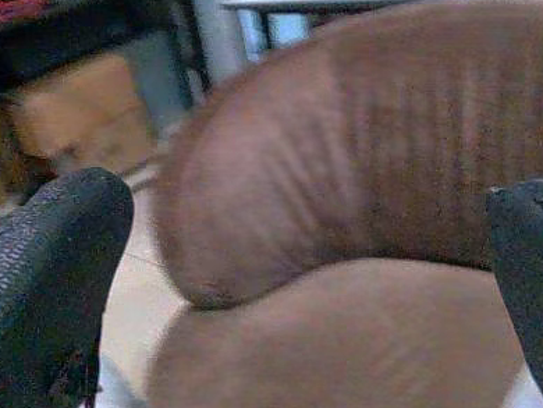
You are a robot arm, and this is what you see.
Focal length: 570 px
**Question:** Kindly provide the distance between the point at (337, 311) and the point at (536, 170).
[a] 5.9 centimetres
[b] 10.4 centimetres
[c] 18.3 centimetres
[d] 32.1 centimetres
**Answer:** d

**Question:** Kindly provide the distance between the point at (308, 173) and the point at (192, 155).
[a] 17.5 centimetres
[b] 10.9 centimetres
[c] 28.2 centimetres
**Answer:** a

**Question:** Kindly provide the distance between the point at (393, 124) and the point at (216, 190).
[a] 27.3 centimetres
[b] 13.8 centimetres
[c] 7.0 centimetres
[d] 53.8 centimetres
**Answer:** a

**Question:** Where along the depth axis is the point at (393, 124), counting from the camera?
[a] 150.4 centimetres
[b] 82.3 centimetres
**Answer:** b

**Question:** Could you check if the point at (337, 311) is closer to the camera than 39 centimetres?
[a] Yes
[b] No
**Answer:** b

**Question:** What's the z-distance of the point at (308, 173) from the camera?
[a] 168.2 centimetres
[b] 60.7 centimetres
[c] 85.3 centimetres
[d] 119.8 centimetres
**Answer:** c

